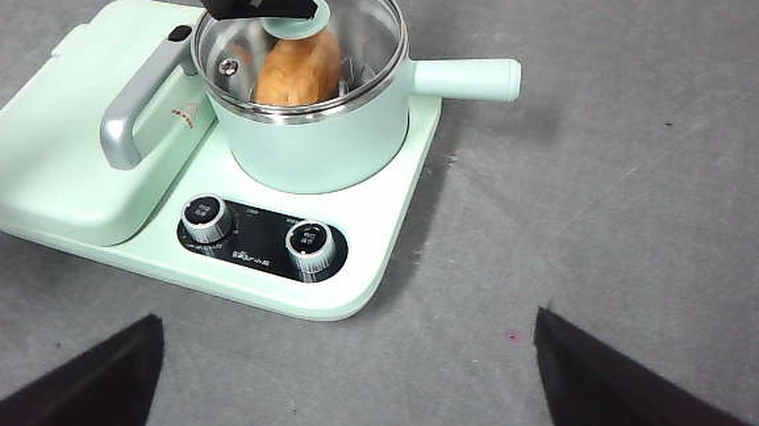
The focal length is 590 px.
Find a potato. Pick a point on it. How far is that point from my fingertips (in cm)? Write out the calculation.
Where the fingertips would meet: pixel (353, 332), depth ≈ 12.3 cm
Potato: pixel (300, 70), depth ≈ 43.0 cm
Forward = object depth − fingertip depth = 43.0 − 12.3 = 30.7 cm
Right of the fingertips ≈ -3.6 cm
Down from the fingertips ≈ -11.7 cm
Total distance = √(forward² + right² + down²) = √(30.7² + (-3.6)² + (-11.7)²) = 33.1 cm
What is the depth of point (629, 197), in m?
0.494
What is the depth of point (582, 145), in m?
0.535
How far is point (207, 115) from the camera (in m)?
0.504
